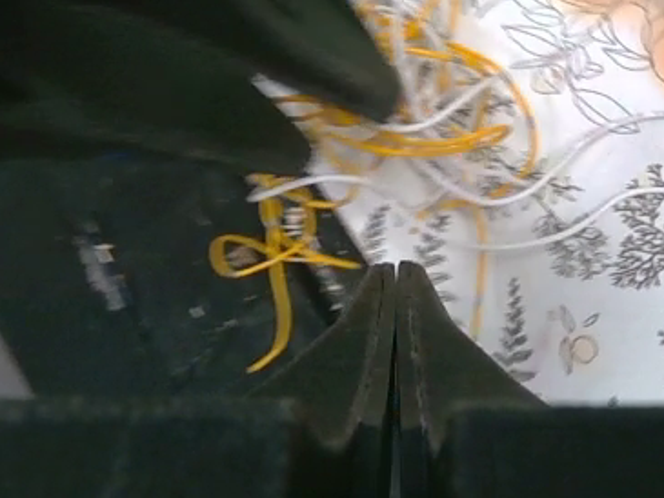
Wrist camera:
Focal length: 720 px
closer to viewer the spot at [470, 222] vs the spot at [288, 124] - the spot at [288, 124]
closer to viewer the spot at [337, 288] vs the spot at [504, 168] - the spot at [504, 168]
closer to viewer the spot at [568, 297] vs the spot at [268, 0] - the spot at [268, 0]
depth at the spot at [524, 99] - 0.205m
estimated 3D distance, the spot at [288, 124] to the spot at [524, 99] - 0.077m
